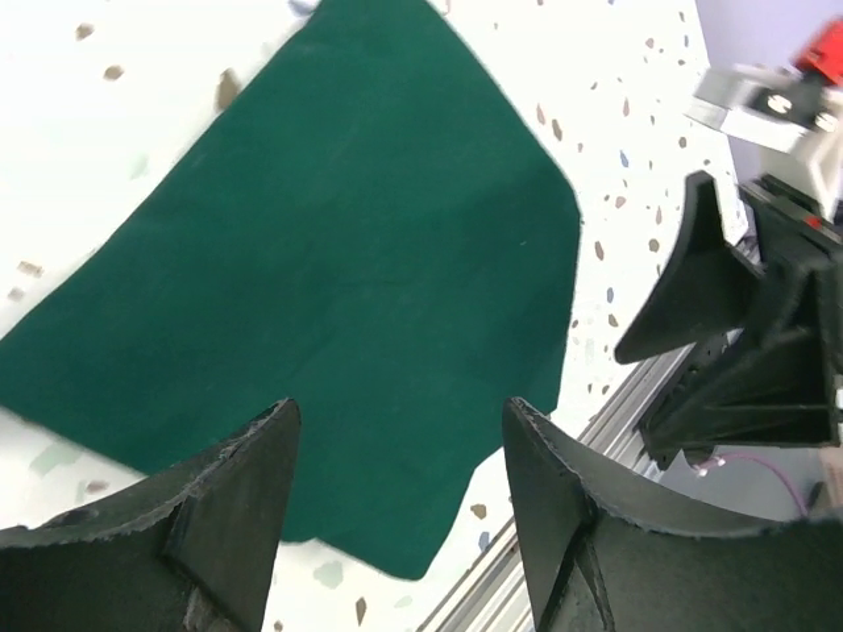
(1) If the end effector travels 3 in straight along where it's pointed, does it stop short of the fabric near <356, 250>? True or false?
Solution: true
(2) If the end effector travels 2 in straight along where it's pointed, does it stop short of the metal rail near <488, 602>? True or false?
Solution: false
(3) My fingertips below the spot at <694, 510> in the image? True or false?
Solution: False.
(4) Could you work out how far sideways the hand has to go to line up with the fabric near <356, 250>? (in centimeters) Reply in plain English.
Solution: Relative to the jaws, the side-to-side position of the fabric near <356, 250> is 2.9 cm to the left.
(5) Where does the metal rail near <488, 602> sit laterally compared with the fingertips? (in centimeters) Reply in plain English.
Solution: The horizontal offset in the image from the tool tip to the metal rail near <488, 602> is 5.5 cm to the right.
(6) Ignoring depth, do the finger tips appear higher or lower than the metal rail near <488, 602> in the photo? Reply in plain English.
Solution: The finger tips are higher in the photo.
